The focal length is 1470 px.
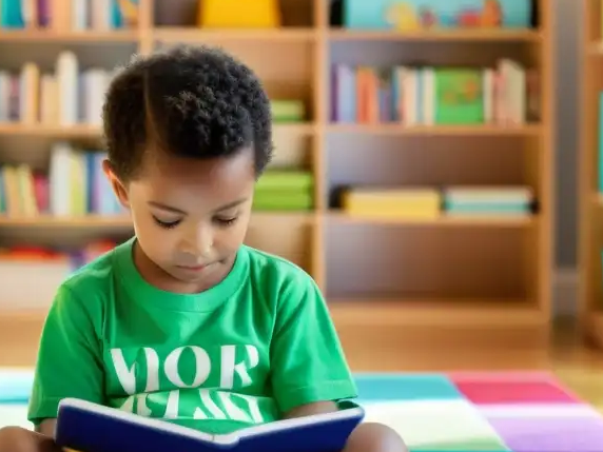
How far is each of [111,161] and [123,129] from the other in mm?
58

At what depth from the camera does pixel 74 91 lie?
443 centimetres

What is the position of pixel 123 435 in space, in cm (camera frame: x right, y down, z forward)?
(-19, 23, 160)

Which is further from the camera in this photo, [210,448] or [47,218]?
[47,218]

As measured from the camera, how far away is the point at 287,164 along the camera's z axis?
470cm

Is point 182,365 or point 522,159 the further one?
point 522,159

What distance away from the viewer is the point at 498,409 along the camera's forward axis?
3.00 m

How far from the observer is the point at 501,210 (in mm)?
4489

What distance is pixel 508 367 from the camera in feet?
11.9

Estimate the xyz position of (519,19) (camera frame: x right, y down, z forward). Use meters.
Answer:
(0.66, -0.62, 4.50)

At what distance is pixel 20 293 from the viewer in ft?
14.6

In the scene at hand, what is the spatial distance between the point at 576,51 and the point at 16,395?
8.08 ft

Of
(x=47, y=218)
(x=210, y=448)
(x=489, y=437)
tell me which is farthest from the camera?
(x=47, y=218)

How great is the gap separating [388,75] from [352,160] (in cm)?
30

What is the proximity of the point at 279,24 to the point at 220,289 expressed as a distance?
2933mm

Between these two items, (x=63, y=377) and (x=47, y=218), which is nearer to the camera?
(x=63, y=377)

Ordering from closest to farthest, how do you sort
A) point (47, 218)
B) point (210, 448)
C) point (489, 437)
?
point (210, 448) < point (489, 437) < point (47, 218)

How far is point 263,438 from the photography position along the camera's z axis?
5.27ft

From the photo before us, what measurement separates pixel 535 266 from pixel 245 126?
9.55 feet

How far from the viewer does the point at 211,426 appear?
5.81 ft

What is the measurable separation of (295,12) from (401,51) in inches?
14.3

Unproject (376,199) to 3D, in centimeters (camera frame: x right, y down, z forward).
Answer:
(23, -8, 447)

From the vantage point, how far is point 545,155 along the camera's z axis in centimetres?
447
